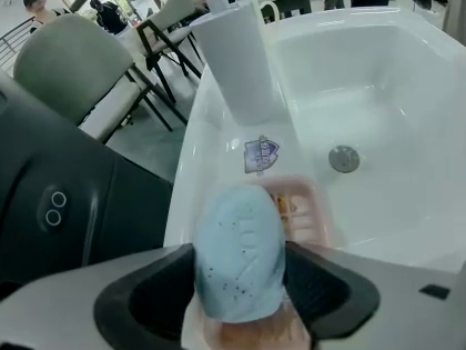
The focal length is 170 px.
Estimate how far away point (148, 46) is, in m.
0.898
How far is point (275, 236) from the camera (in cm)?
8.9
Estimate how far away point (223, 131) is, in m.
0.181
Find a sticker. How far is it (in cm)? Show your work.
Pixel: (261, 153)
Opposite edges: (244, 152), (276, 158)
Size in the image = sqrt((276 - 244)^2 + (158 - 152)^2) = 33 px
Real size ≈ 3.2 cm
Distance from the camera = focal length * real size / size in the image = 170 * 3.2 / 33 = 16.5 cm
